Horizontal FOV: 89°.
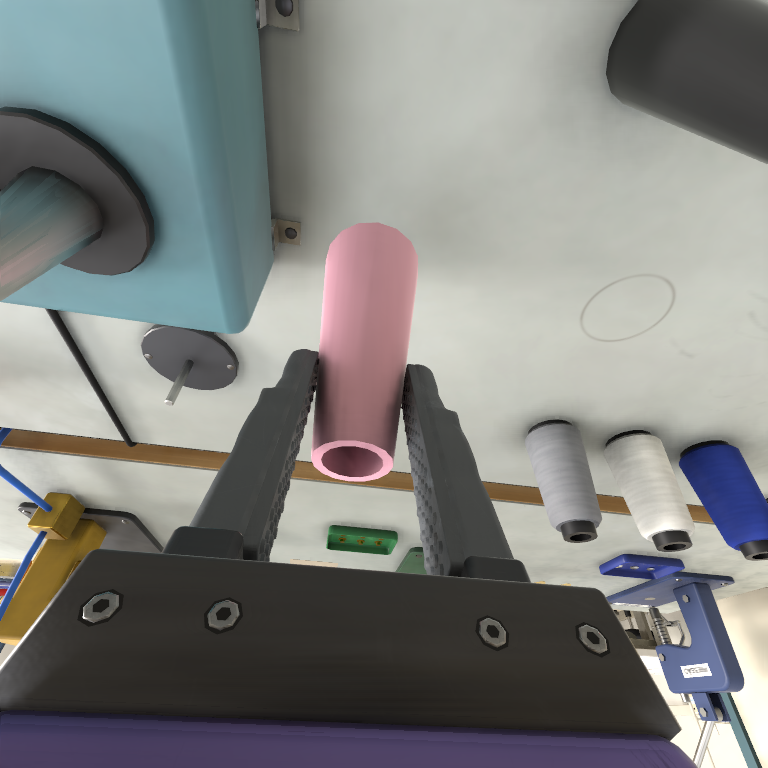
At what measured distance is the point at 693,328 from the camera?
33.3 centimetres

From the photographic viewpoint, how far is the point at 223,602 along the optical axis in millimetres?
52

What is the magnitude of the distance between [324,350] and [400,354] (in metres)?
0.031

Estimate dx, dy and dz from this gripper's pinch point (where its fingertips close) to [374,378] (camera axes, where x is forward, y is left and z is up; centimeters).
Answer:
(-2.7, -0.6, -0.2)

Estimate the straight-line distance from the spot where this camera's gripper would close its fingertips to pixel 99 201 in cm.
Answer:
13.8

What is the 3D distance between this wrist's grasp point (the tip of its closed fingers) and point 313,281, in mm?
171

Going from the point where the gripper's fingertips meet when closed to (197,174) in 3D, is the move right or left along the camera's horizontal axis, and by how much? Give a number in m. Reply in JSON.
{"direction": "left", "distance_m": 0.071}

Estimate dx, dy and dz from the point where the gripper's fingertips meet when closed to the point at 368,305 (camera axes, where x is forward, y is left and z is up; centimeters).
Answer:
(-0.6, -0.3, 2.9)

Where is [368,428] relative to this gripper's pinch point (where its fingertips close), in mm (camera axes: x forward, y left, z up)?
(-39, -5, -19)

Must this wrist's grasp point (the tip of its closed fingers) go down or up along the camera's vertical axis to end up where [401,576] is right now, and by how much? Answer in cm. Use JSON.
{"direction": "down", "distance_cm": 3.4}

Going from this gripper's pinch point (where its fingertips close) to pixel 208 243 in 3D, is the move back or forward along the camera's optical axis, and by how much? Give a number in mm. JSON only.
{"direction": "forward", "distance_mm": 24}

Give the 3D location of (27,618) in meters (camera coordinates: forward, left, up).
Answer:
(0.601, 0.554, -0.365)

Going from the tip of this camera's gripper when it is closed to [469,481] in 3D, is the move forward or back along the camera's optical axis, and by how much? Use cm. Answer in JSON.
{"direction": "back", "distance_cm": 6.8}

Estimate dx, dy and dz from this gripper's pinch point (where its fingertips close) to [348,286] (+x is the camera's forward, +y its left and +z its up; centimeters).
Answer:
(0.3, 0.6, 3.9)

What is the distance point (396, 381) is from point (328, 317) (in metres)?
0.044

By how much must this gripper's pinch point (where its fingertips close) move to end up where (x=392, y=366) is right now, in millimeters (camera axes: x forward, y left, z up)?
(-18, -13, 3)

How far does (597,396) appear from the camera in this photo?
407mm

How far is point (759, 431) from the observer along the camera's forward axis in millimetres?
442

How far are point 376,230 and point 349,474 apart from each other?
12.1cm

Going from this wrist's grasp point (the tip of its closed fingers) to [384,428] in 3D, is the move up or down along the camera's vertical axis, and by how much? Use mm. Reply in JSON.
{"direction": "down", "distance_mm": 19}
